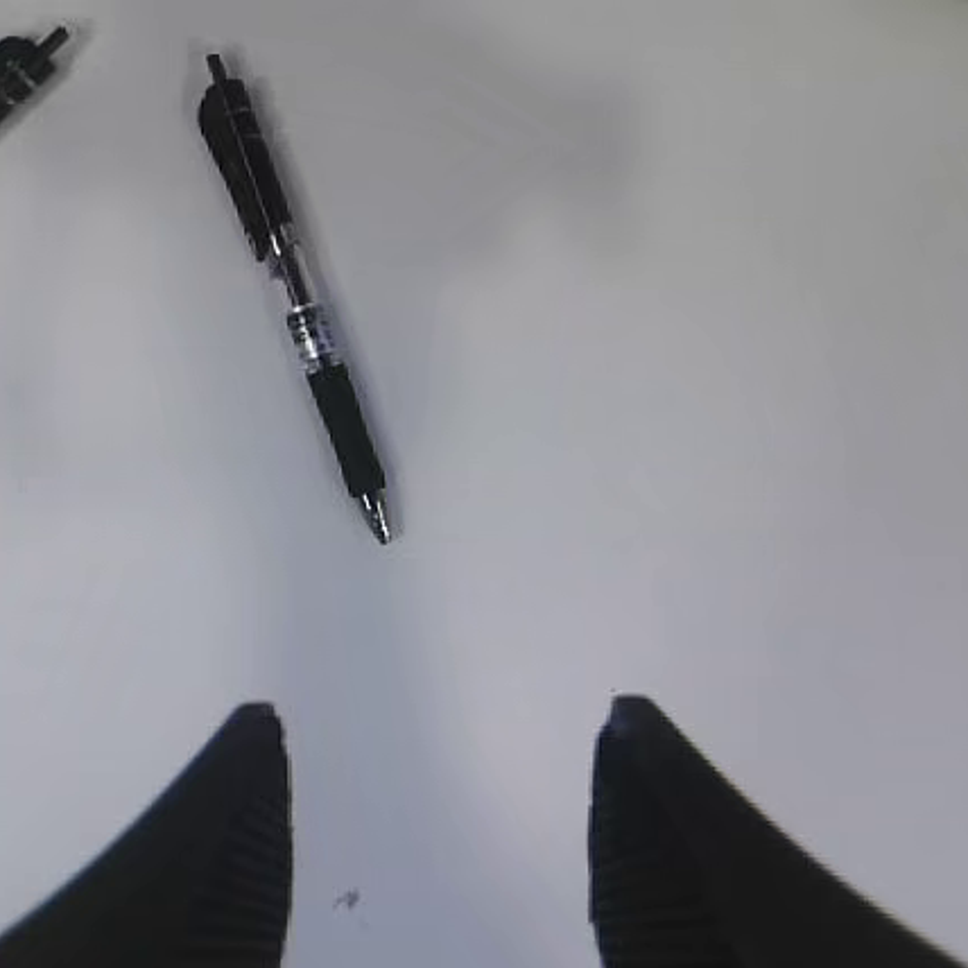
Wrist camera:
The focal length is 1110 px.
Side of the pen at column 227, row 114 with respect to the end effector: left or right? left
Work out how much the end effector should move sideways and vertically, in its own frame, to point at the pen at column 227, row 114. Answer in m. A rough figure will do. Go 0.05 meters to the left and 0.04 meters up.
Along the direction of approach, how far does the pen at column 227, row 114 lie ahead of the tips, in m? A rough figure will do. Close to 0.23 meters.
